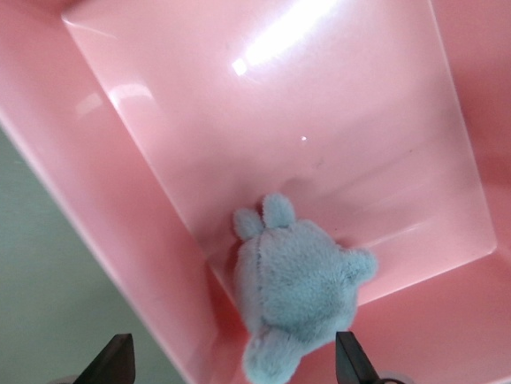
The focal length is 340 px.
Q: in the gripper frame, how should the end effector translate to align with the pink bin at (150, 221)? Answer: 61 millimetres left and 46 millimetres up, then it's aligned.
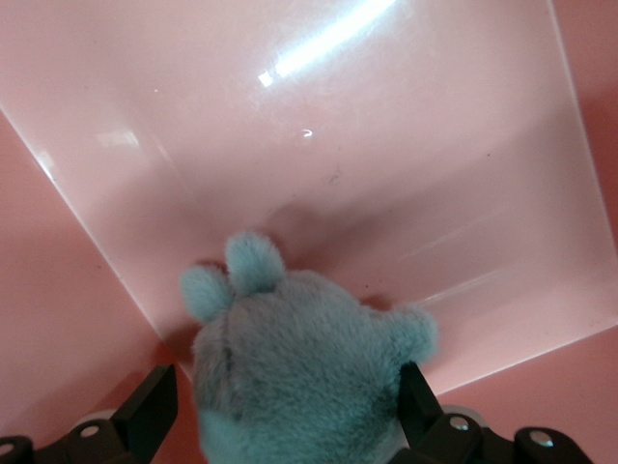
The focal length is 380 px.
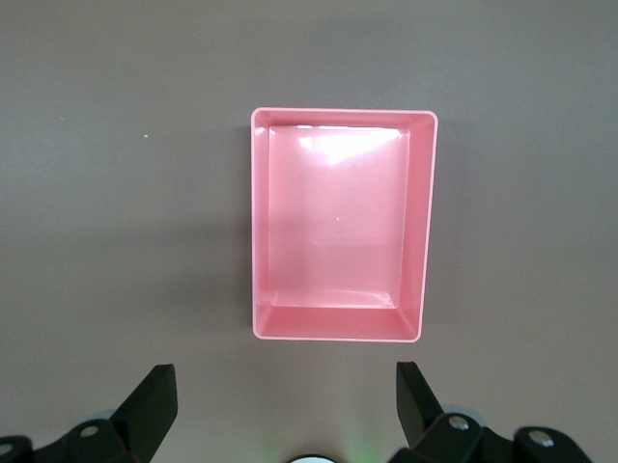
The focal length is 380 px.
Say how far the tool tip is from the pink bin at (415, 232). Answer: The fingertips are 423 millimetres from the pink bin at (415, 232).
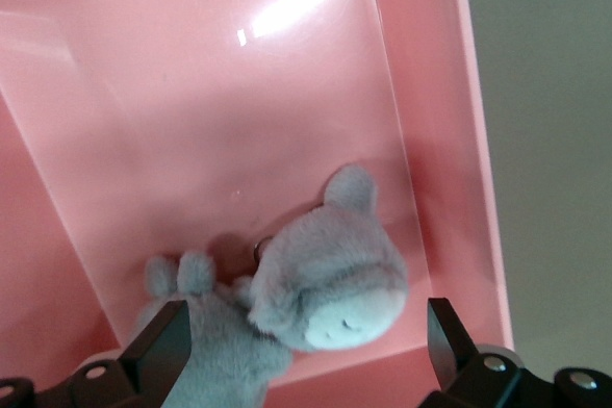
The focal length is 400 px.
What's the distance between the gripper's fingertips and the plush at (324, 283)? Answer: I'd put it at 33 millimetres.
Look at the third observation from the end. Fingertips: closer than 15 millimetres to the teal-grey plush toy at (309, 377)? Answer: No.
